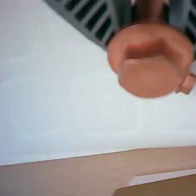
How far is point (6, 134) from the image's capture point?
0.793 ft

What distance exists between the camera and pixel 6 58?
10.51 inches

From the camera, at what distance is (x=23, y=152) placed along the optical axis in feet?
0.772

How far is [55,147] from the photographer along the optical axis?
0.244 metres
